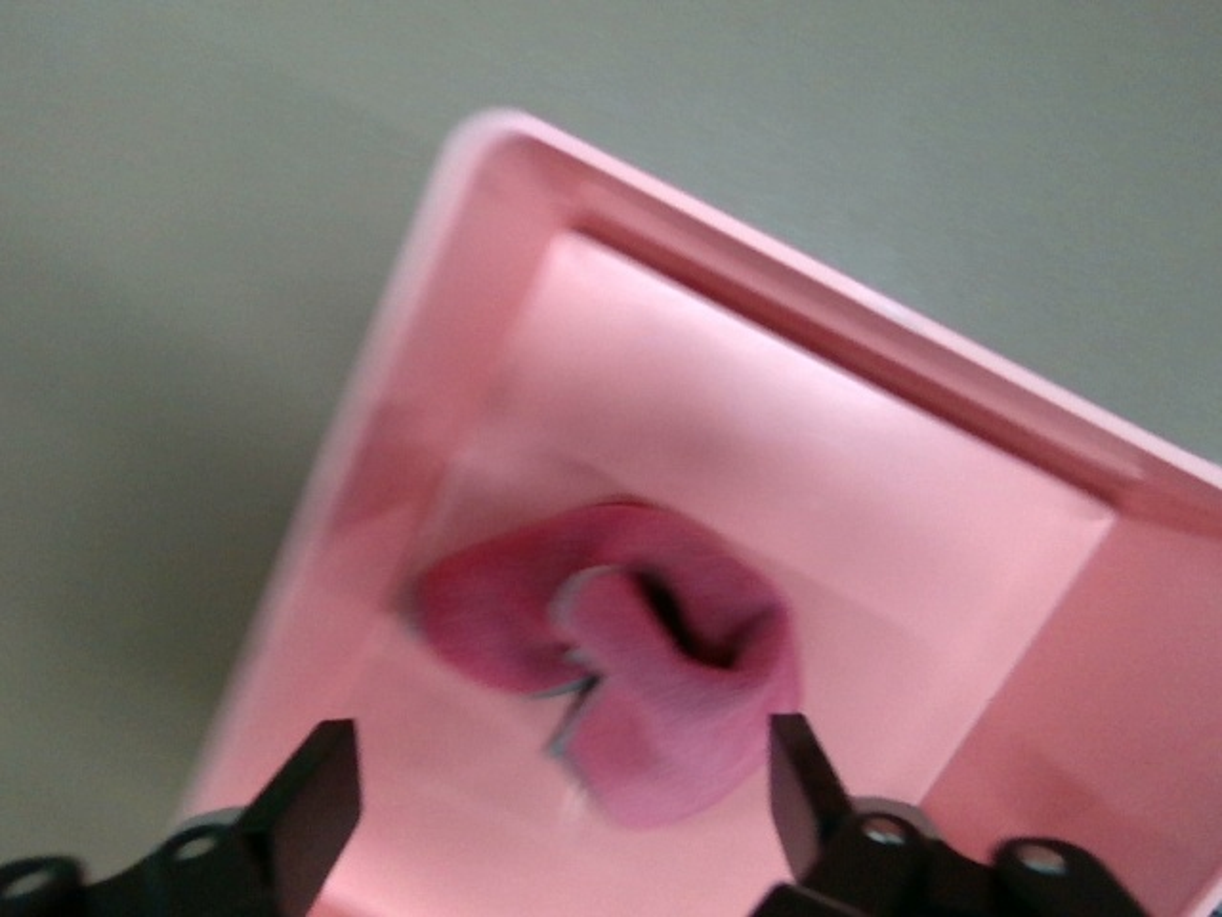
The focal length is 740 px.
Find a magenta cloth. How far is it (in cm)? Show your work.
Location: (617, 602)
Opposite edges: (513, 533), (756, 765)
Apparent size = √((756 - 513)² + (765 - 533)²) = 336 px
Actual size ≈ 12.1 cm
Distance from the camera = focal length · actual size / apparent size = 740 · 12.1 / 336 = 26.6 cm
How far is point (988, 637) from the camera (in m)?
0.275
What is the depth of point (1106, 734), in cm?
23.0
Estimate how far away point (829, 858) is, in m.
0.101
